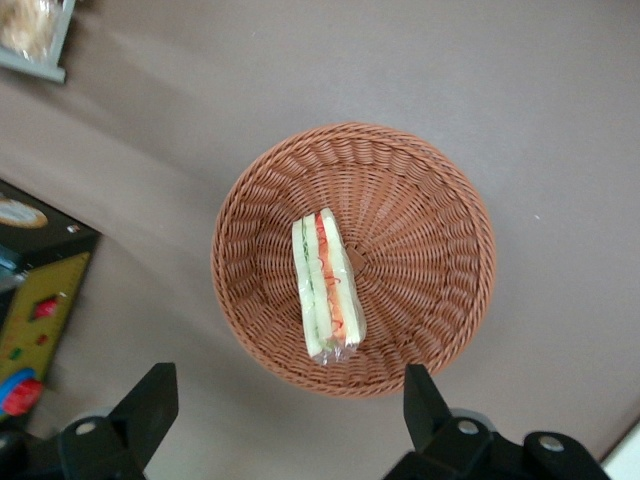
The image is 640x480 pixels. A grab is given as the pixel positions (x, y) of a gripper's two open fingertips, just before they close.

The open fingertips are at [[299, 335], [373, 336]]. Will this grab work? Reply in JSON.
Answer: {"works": true}

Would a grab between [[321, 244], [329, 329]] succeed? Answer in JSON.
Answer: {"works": false, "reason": "finger_hits_object"}

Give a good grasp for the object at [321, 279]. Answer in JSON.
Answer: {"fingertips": [[289, 313], [367, 291]]}

